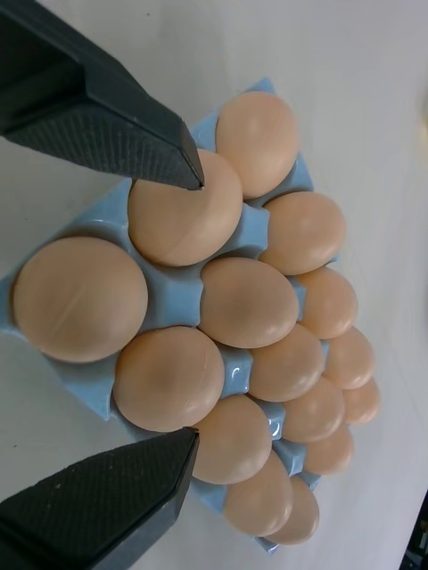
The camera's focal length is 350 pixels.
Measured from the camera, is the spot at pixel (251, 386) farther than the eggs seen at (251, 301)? Yes
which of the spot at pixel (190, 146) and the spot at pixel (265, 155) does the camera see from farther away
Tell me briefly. I think the spot at pixel (265, 155).
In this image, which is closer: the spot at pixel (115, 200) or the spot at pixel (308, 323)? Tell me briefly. The spot at pixel (115, 200), I think.
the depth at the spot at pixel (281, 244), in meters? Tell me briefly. Roughly 0.155m from the viewpoint.
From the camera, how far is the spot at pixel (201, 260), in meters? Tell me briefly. The camera is 0.131m from the spot at pixel (201, 260).
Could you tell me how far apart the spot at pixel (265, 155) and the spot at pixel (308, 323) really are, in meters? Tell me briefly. roughly 0.083m
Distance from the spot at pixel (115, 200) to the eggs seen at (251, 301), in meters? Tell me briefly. About 0.062m.
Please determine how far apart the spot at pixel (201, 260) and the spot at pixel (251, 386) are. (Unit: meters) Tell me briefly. ~0.066m
